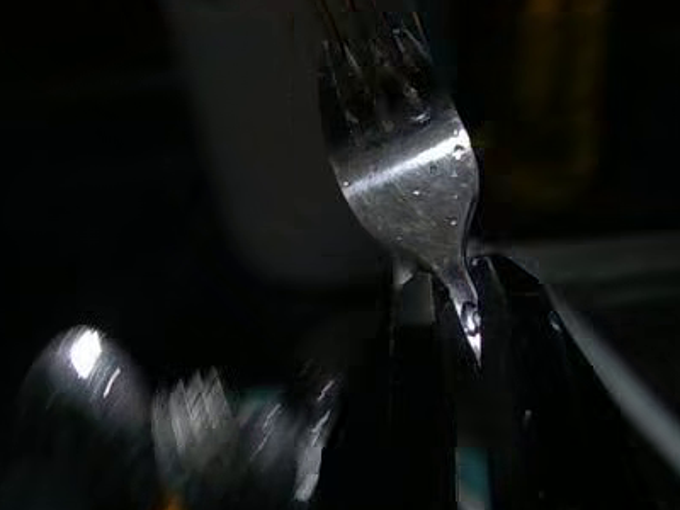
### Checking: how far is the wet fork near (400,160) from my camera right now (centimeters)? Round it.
Around 11 cm.

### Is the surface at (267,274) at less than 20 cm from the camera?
no

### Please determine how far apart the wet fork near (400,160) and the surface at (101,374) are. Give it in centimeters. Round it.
16 cm or so.

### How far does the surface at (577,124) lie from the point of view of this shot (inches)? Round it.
Close to 13 in.

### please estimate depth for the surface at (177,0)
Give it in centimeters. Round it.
25 cm.

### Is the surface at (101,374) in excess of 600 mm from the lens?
no

